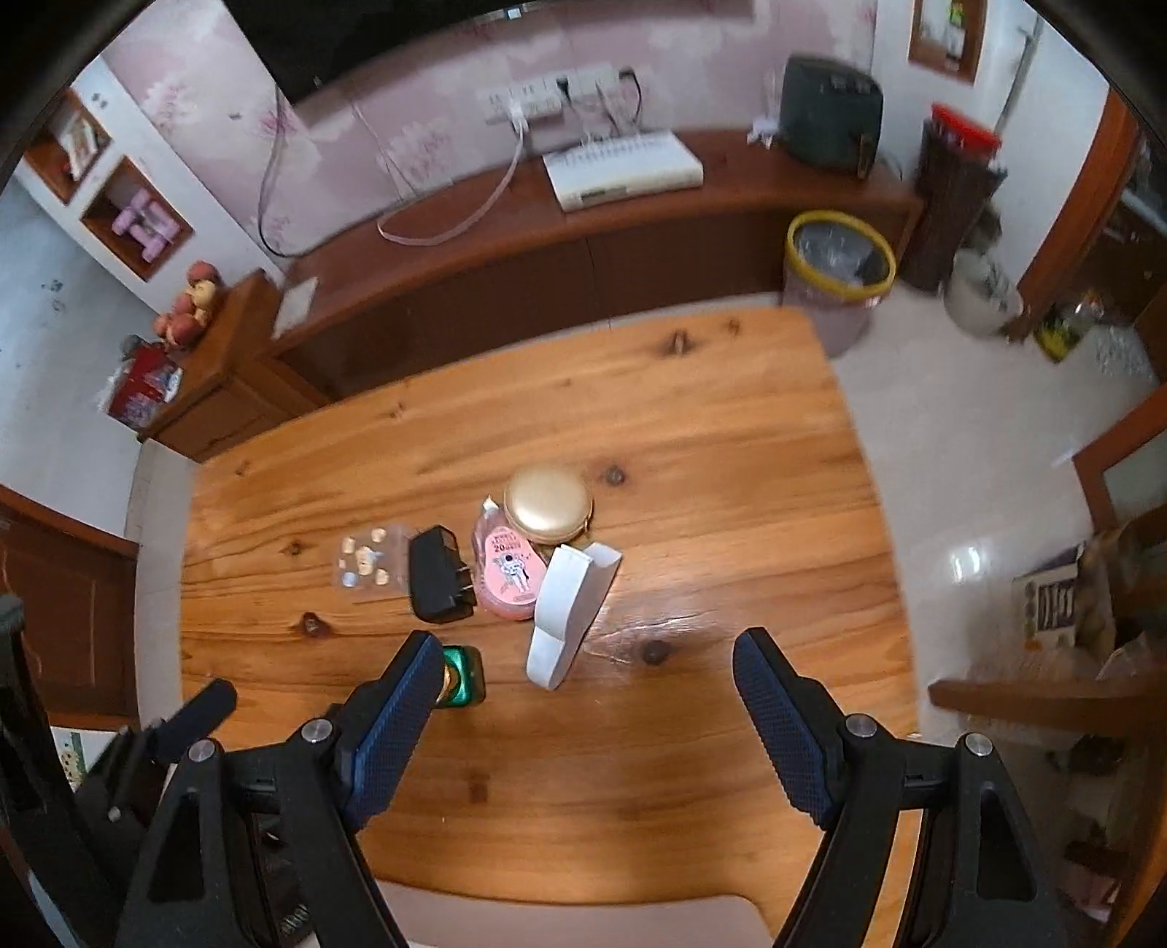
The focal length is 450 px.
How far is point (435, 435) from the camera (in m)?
0.321
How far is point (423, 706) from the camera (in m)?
0.093
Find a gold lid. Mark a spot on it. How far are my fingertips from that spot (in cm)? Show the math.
Where the fingertips would meet: at (594, 640), depth: about 12.9 cm
Gold lid: at (545, 502), depth: about 26.5 cm
Forward = object depth - fingertip depth = 26.5 - 12.9 = 13.6 cm
Right of the fingertips: about -2.8 cm
Down from the fingertips: about -4.5 cm
Total distance = sqrt(forward^2 + right^2 + down^2) = sqrt(13.6^2 + (-2.8)^2 + (-4.5)^2) = 14.6 cm
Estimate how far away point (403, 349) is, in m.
1.037
